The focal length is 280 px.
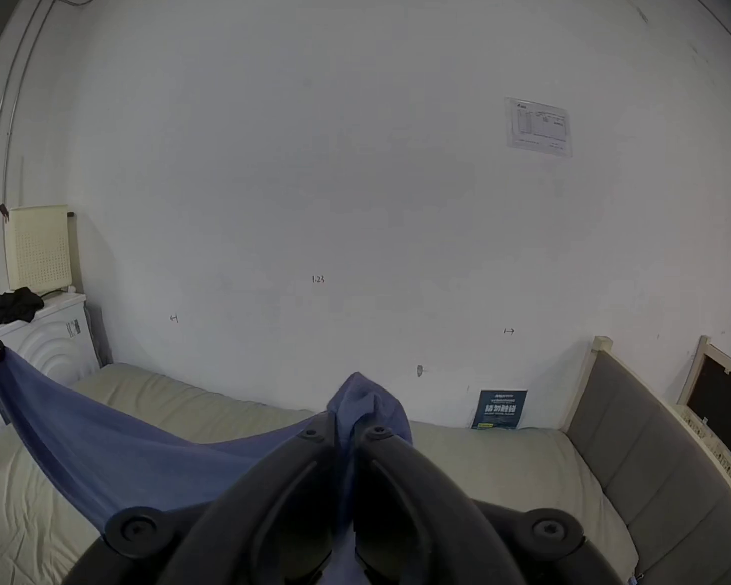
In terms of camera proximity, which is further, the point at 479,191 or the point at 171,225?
the point at 171,225

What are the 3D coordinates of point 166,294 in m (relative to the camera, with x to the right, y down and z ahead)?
(-0.821, 0.006, 0.984)

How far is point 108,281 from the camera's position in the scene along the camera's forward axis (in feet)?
3.40

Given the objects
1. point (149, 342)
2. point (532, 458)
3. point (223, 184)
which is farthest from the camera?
point (149, 342)

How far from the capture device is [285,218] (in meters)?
0.84

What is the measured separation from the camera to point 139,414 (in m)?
0.73

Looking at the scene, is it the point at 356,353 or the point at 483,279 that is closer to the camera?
the point at 483,279

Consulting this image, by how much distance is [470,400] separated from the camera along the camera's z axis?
902 millimetres

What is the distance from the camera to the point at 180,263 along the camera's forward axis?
3.083 ft

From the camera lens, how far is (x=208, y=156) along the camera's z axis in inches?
32.52

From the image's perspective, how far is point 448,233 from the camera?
0.79 m

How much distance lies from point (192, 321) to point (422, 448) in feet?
3.17

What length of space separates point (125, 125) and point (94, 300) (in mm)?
953

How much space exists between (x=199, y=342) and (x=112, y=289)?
24.67 inches

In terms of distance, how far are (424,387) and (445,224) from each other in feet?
1.73

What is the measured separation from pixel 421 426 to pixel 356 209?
0.74 meters

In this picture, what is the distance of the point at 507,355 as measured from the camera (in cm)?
84.8

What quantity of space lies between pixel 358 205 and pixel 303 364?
0.56 m

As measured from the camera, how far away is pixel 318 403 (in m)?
0.98

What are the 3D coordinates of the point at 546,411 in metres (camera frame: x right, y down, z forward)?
(0.683, 0.435, 0.869)

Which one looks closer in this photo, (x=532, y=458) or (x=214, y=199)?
(x=532, y=458)

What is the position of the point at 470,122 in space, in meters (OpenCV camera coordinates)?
(0.314, -0.493, 0.701)

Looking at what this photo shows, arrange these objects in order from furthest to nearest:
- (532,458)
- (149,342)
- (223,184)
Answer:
(149,342), (223,184), (532,458)
